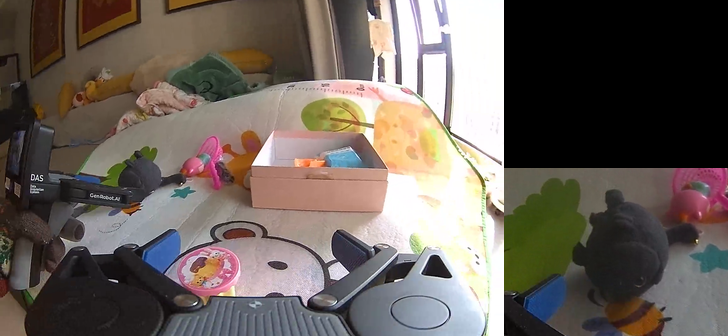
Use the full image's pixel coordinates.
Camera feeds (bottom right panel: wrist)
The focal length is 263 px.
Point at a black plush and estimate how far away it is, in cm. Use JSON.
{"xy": [625, 254], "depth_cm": 18.7}
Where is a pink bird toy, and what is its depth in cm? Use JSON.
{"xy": [688, 204], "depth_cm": 30.1}
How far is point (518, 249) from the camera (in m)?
0.297
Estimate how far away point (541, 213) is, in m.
0.357
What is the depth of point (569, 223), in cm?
33.9
